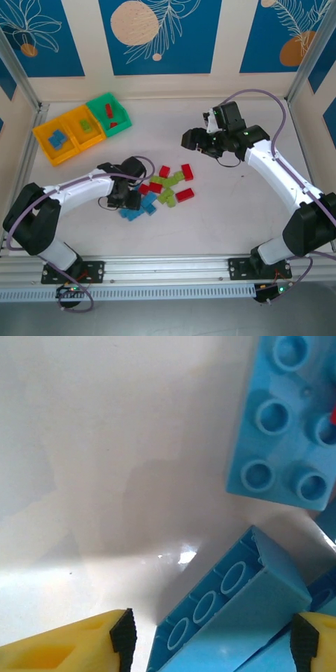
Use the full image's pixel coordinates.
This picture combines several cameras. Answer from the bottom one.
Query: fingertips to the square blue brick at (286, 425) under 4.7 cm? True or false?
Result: False
